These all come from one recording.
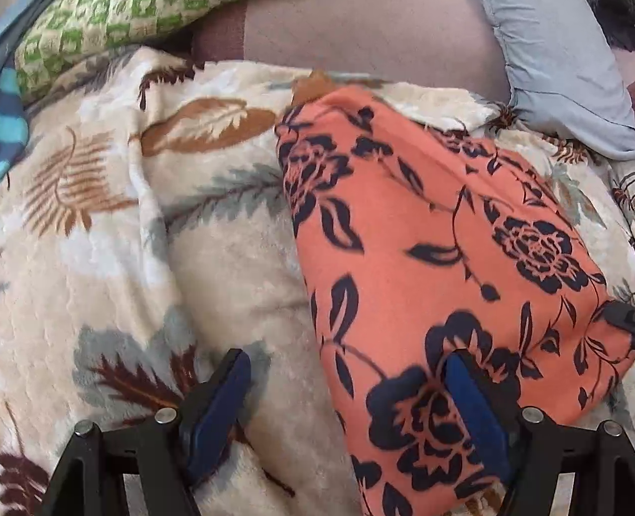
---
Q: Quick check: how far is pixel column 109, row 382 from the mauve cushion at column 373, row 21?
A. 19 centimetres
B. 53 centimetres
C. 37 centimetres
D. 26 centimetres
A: B
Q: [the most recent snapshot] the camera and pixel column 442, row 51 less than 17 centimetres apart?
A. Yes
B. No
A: B
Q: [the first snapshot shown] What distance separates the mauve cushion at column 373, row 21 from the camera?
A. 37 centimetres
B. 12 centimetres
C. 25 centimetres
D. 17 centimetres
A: A
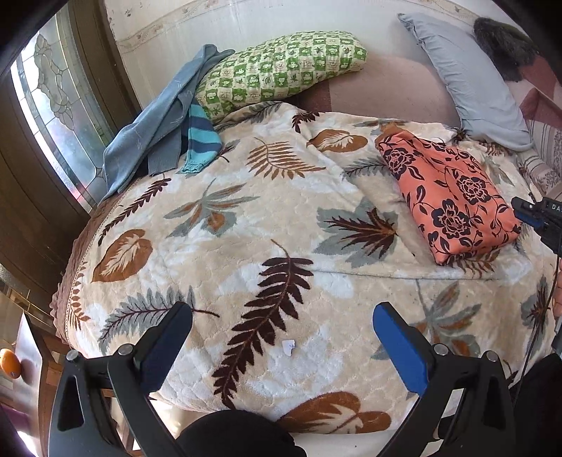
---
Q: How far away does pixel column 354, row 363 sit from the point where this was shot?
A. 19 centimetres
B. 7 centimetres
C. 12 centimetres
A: A
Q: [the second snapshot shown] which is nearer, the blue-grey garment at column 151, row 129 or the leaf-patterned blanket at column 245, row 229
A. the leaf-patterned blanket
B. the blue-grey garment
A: A
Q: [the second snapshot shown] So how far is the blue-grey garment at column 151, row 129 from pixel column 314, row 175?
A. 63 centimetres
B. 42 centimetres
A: B
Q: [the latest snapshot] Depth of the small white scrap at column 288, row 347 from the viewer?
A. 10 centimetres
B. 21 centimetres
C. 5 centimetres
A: B
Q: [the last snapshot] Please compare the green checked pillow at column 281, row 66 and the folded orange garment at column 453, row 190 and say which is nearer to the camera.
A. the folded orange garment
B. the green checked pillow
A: A
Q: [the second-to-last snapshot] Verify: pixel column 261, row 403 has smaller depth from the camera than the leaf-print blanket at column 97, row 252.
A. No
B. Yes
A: B
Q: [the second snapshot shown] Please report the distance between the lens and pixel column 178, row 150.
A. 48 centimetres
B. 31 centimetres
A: A
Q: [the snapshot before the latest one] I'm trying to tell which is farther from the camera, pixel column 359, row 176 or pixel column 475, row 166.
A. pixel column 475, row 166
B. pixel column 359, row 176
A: A
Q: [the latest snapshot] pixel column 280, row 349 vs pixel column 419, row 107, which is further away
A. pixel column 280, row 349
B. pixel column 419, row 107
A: B
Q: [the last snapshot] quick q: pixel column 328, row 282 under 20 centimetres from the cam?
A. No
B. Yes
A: A
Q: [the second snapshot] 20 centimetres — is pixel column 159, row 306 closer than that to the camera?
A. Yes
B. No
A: B
